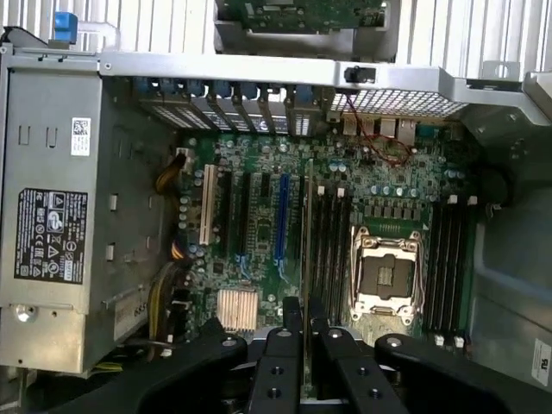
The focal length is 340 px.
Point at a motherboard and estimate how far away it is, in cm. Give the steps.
Position in the image: (261, 196)
Edges: (174, 242), (473, 230)
Size in pixels = sqrt((473 - 174)^2 + (242 - 230)^2) = 299 px
Physical size ≈ 31.4 cm
Distance = focal length * physical size / size in pixels = 340 * 31.4 / 299 = 35.7 cm
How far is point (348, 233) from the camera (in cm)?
36.3
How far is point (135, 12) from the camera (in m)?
0.39
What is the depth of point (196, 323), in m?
0.38
